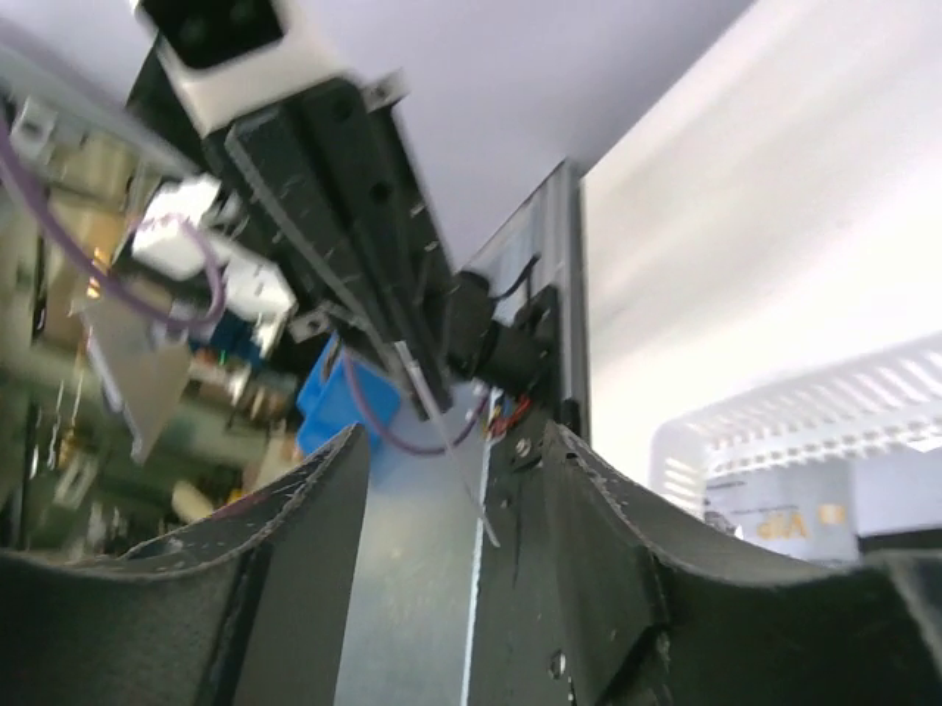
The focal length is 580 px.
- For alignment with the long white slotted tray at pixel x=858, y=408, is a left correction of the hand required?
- No.
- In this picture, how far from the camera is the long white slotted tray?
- 27.9 centimeters.
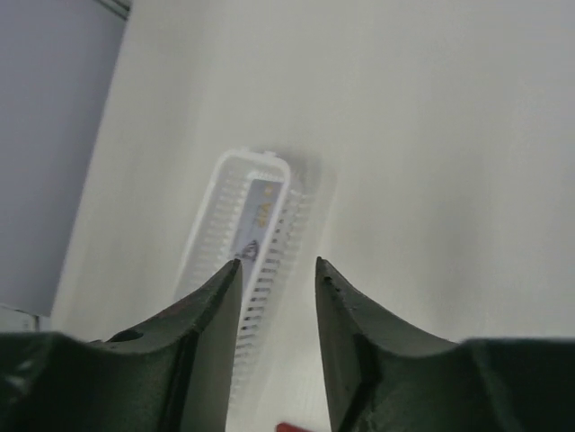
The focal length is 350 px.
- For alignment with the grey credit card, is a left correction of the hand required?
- Yes.
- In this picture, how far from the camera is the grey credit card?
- 37.6 centimeters.
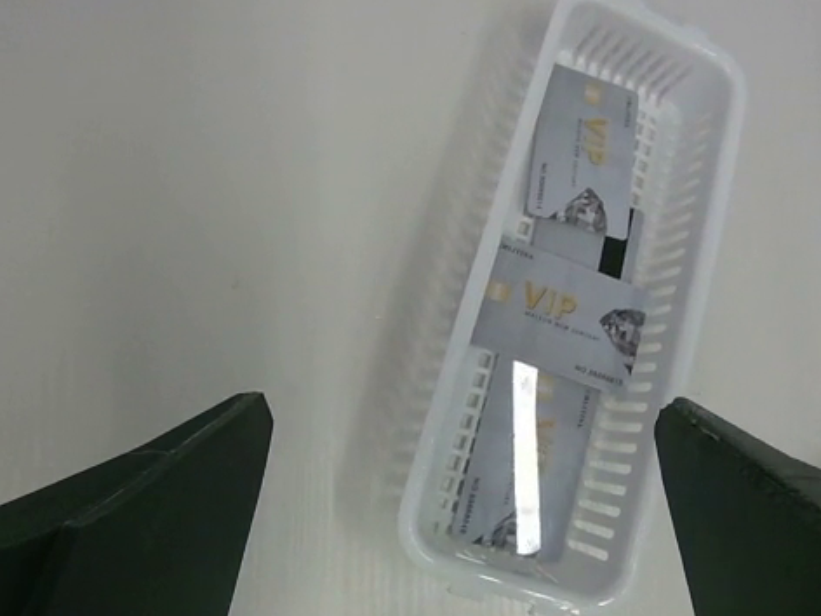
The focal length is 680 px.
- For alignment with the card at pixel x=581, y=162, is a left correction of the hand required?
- No.
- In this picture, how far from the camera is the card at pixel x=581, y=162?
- 33.9 centimeters.
